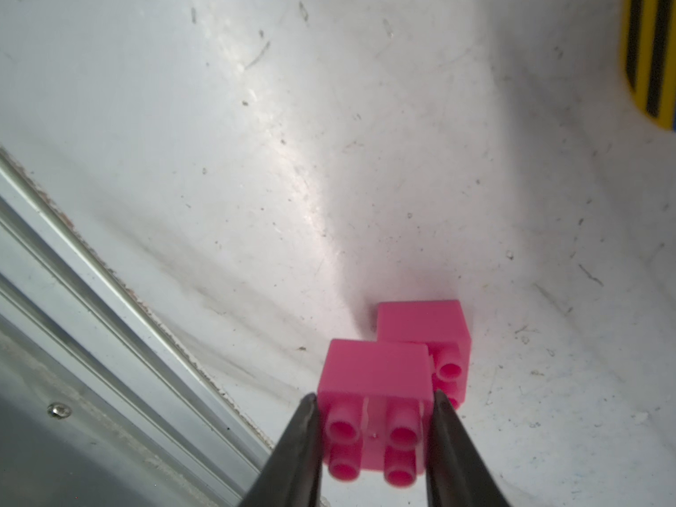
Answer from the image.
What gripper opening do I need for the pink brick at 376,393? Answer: 2.8 centimeters
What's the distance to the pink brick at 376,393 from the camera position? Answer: 7.5 centimeters
